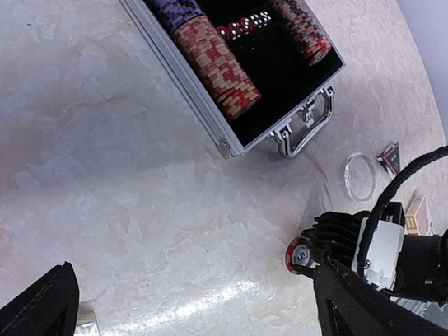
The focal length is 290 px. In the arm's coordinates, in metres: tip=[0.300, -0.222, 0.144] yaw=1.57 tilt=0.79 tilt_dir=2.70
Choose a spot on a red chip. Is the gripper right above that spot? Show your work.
Red chip: pixel (298, 255)
Spot straight below the gripper: (127, 243)
Gap right in the image ≈ 0.164 m
Gap up in the image ≈ -0.026 m
Image right, in the arm's axes = (cos(yaw), sin(yaw)) = (cos(1.57), sin(1.57)) = (0.001, 1.000)
Image up, in the arm's axes = (-sin(yaw), cos(yaw)) = (-1.000, 0.001)
Move = gap right × image right + gap up × image up = 0.164 × (0.001, 1.000) + (-0.026) × (-1.000, 0.001) = (0.026, 0.164) m
New position = tip + move = (0.300, -0.222) + (0.026, 0.164) = (0.326, -0.058) m
Length of the move = √(0.026² + 0.164²) = 0.166 m
Lined up (within 0.02 m)? 0.166 ≥ 0.02, so no
